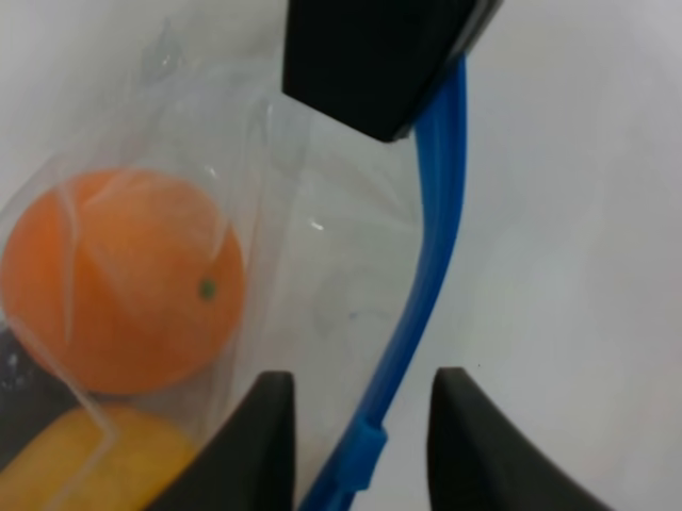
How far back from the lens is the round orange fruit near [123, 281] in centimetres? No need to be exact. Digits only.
25
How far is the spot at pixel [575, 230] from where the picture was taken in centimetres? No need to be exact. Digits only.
22
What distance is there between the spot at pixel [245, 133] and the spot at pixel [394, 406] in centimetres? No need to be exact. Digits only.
13
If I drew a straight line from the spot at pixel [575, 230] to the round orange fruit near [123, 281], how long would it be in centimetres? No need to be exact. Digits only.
17
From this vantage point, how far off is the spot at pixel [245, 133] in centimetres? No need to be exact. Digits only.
27
